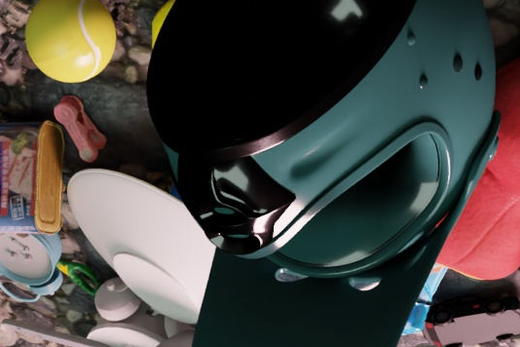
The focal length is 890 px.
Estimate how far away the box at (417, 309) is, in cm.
76.1
